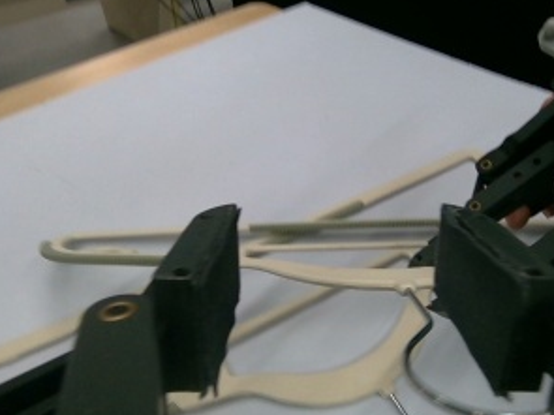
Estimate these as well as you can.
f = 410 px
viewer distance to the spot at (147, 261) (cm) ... 27.6
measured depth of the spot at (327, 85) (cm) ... 44.8
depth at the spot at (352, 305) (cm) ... 25.8
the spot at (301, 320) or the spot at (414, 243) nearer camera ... spot at (301, 320)
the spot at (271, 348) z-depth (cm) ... 23.9
